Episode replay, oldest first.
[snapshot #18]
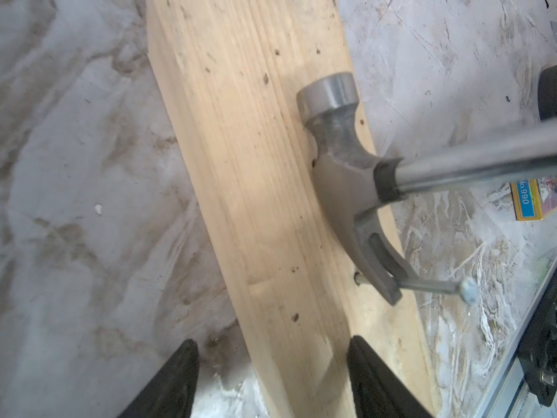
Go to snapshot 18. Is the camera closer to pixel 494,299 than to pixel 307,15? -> No
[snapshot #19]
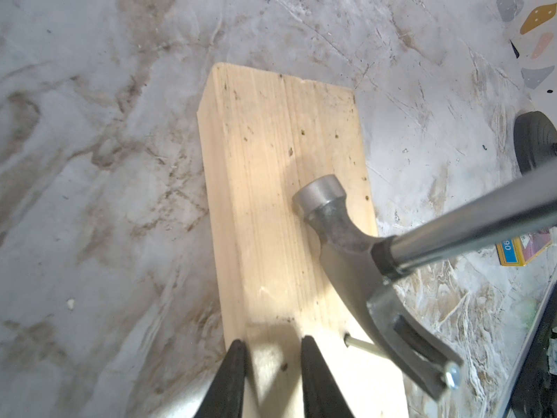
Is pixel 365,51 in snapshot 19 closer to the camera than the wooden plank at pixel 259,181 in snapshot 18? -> No
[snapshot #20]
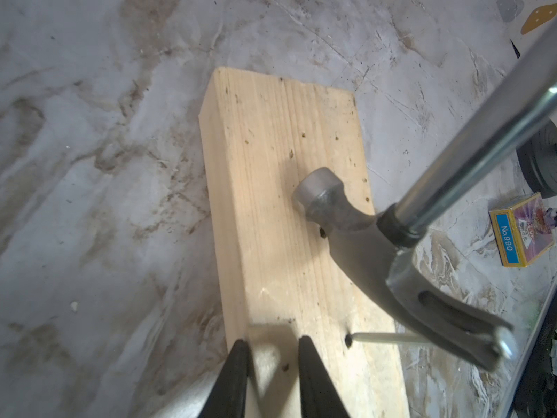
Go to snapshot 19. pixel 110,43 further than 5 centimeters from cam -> Yes
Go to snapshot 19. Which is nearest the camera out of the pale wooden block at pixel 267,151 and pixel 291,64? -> pale wooden block at pixel 267,151
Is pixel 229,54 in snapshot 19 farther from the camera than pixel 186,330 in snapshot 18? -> Yes
